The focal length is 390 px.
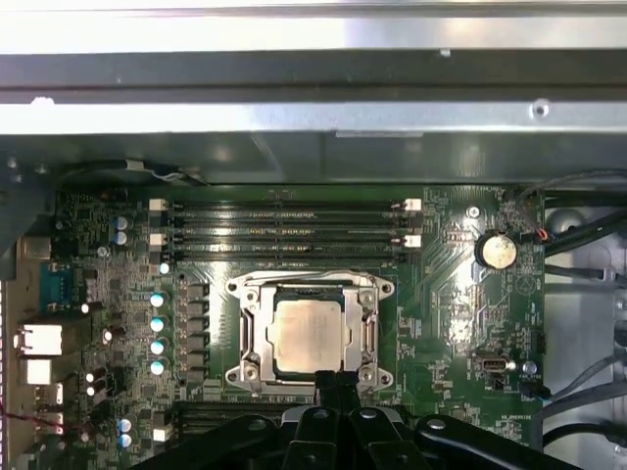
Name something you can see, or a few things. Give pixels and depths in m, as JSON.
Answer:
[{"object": "green motherboard", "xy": [440, 332], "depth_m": 0.236}, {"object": "cpu cover", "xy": [369, 332], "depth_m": 0.231}]

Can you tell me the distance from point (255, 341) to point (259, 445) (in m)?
0.133

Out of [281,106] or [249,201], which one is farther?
[249,201]

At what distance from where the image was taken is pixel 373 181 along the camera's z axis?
0.232 m

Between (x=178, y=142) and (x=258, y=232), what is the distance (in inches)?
3.57

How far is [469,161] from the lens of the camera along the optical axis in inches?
6.80

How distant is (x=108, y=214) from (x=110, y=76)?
174 millimetres

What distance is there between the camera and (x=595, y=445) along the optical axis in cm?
24.5

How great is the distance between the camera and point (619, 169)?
7.54 inches

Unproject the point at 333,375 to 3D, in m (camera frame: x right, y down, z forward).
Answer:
(0.009, 0.053, 0.151)

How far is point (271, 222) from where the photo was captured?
0.780ft

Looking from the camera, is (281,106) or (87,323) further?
(87,323)

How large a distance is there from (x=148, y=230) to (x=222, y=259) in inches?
1.99

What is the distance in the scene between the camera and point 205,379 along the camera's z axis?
0.783ft

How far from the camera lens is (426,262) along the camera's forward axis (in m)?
0.236

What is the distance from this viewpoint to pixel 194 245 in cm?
23.9

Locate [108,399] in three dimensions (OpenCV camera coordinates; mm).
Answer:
(-127, 100, 241)
